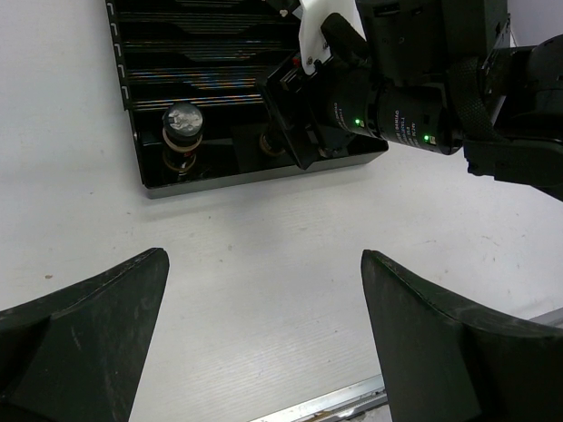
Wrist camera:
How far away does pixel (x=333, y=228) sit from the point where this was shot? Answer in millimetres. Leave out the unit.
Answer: 496
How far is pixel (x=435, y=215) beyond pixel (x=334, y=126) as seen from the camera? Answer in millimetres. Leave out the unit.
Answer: 254
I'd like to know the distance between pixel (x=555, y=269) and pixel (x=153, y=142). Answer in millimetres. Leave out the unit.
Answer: 674
